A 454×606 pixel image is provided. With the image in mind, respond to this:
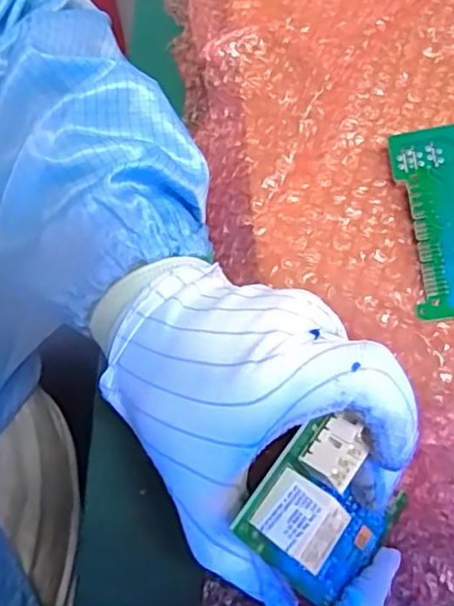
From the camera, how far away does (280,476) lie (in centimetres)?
21.1

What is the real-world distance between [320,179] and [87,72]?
12.8cm

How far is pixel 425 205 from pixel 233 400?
14.7cm

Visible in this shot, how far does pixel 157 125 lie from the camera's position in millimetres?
304

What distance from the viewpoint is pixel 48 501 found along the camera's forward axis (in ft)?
1.49

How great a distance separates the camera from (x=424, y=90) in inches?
13.09

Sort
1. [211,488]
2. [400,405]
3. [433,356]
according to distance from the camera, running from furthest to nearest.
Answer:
1. [433,356]
2. [211,488]
3. [400,405]

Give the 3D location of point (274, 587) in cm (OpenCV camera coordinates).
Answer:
(1.7, 9.5, 21.8)

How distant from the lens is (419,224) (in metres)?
0.29

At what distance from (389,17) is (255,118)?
3.87 inches

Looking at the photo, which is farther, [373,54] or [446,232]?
[373,54]

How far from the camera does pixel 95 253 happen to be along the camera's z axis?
26.9 cm

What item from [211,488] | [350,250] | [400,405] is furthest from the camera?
[350,250]

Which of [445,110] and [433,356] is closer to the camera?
[433,356]

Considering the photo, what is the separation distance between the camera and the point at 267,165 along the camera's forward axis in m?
0.30

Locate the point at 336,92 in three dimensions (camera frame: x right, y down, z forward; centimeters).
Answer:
(5.7, -10.9, 30.5)

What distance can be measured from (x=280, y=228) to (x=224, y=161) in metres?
0.05

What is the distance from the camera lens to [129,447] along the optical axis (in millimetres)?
304

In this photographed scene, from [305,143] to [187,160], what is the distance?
0.06 meters

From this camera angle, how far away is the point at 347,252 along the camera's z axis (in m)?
0.29

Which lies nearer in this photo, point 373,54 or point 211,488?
point 211,488

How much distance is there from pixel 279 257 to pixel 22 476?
0.784 feet

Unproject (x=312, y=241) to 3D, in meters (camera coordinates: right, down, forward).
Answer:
(0.042, -0.030, 0.293)
